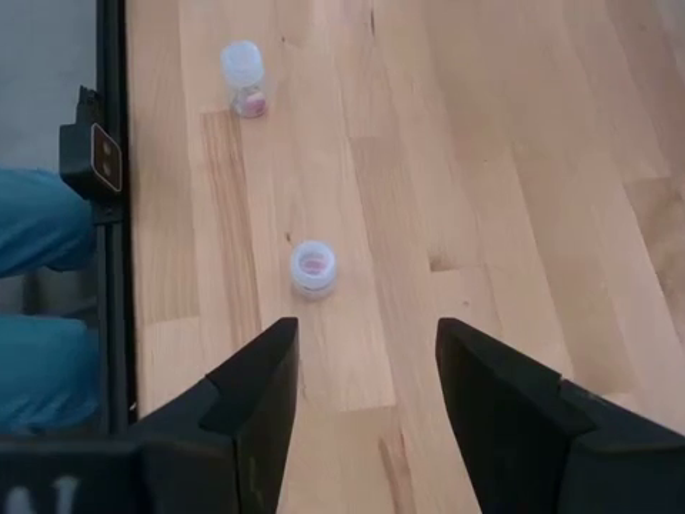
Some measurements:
Input: Depth estimate for pixel 234,29, please.
(A) 43.7 centimetres
(B) 65.8 centimetres
Output: (A) 43.7 centimetres
Input: Depth estimate for pixel 490,413, please.
(A) 8.2 centimetres
(B) 4.2 centimetres
Output: (A) 8.2 centimetres
Input: Could you estimate how far pixel 151,224 is from the camera?
(A) 37.8 centimetres
(B) 63.1 centimetres
(C) 22.6 centimetres
(D) 105.5 centimetres
Output: (A) 37.8 centimetres
Input: Does the camera see pixel 684,401 from a shorter distance than pixel 635,174?
(A) Yes
(B) No
Output: (A) Yes
Input: Can you tell how far pixel 533,426 is from the camera?
(A) 2.2 centimetres
(B) 3.9 centimetres
(C) 6.9 centimetres
(D) 12.2 centimetres
Output: (C) 6.9 centimetres
Input: distance camera pixel 20,124
(A) 115.0 centimetres
(B) 66.8 centimetres
Output: (A) 115.0 centimetres
Input: Please estimate how far pixel 635,174 lies from pixel 490,413.
(A) 74.0 centimetres
(B) 227.7 centimetres
(C) 42.2 centimetres
(D) 129.8 centimetres
Output: (C) 42.2 centimetres
